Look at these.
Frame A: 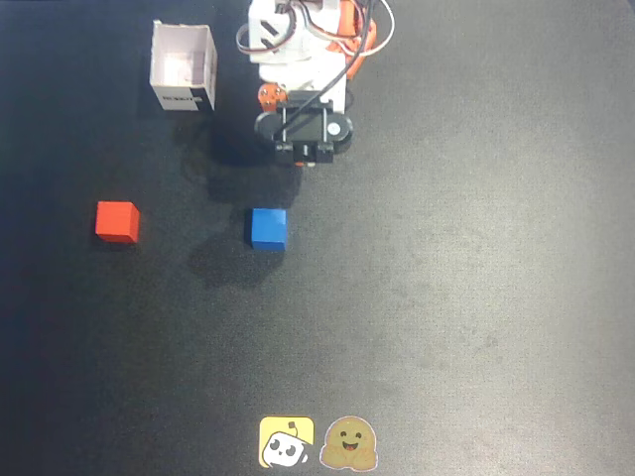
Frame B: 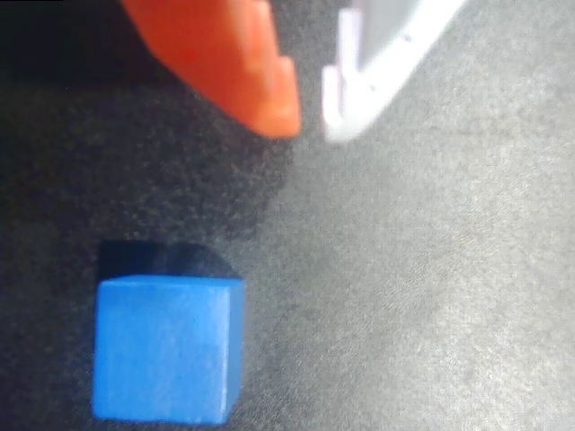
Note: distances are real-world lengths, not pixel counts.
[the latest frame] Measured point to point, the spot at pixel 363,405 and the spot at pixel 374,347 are 1.9 cm apart.
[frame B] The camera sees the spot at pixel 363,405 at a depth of 19.1 cm.
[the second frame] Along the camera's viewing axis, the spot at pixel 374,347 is 19.3 cm out.
